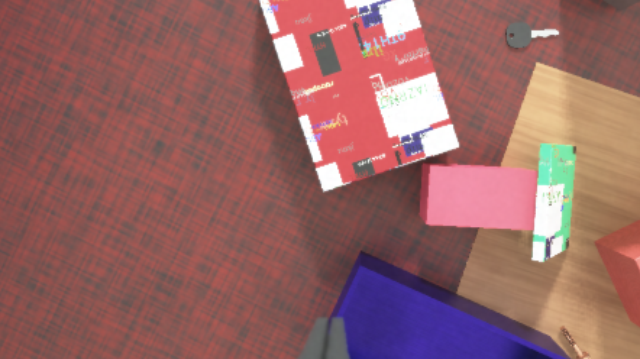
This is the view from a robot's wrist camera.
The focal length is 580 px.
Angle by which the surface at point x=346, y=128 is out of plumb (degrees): 90 degrees
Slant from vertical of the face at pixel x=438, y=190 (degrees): 90 degrees
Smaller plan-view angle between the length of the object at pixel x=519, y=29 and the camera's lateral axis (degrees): 3 degrees
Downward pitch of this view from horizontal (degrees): 84 degrees
